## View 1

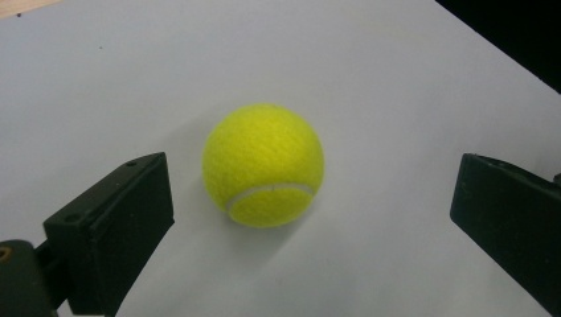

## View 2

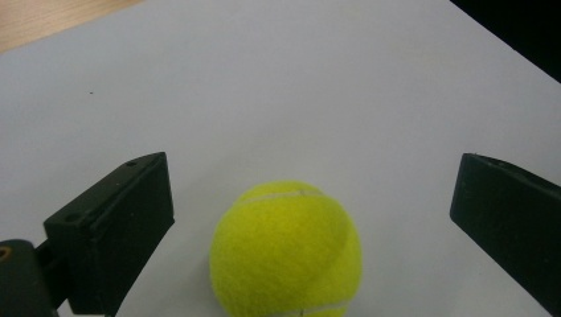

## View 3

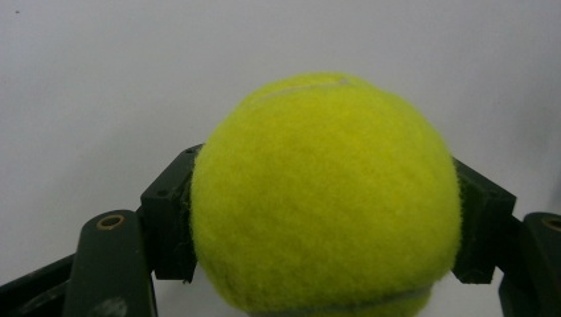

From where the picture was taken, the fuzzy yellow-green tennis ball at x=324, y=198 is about 5.7cm away.
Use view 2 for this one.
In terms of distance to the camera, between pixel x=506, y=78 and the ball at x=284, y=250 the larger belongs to pixel x=506, y=78.
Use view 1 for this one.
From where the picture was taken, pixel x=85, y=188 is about 16.0cm away.
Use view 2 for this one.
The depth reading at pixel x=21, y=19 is 18.3cm.
